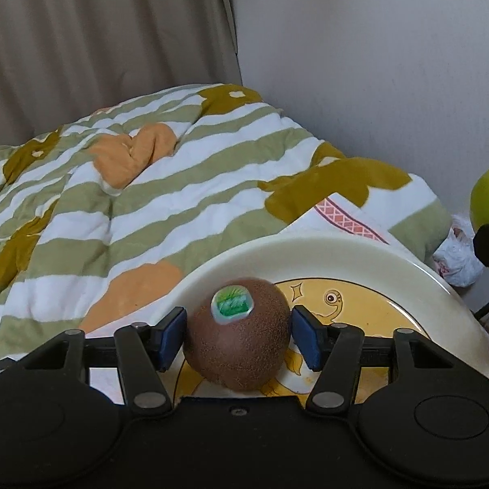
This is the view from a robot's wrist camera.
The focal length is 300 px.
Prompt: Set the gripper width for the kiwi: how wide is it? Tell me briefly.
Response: Maybe 2.0 in.

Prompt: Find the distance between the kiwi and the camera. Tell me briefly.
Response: It's about 5.3 in away.

